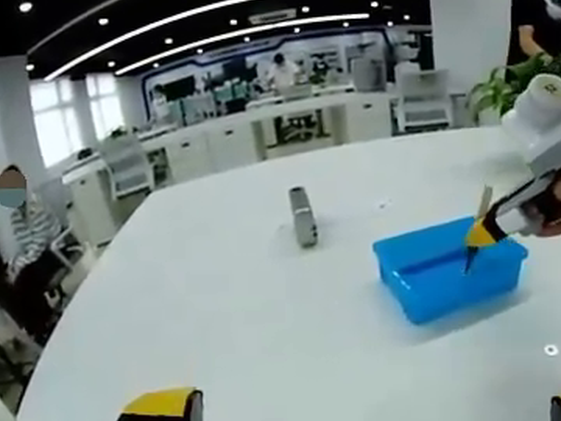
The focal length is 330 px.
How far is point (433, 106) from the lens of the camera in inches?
104.78

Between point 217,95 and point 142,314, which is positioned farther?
point 217,95

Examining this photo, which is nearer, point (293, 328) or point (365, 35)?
point (293, 328)

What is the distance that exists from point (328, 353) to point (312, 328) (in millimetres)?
47

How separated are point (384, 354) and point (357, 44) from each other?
563.0 centimetres

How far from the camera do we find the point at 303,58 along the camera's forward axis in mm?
5136

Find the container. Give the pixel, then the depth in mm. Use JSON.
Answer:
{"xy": [432, 276], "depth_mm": 392}

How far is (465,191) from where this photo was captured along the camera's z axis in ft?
2.005

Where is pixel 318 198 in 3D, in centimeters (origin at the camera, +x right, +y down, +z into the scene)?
(8.5, -2.6, 73.1)

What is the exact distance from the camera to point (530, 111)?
19.7 cm

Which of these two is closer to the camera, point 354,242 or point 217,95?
point 354,242

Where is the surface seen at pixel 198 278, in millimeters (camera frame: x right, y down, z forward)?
(-142, 109, 539)

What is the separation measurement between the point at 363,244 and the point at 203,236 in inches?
13.72

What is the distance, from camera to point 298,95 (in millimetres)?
4672

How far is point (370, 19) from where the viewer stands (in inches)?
194.31

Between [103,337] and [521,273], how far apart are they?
62.8 cm

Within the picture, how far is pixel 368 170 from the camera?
33.03 inches

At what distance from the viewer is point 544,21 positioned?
96.8 cm
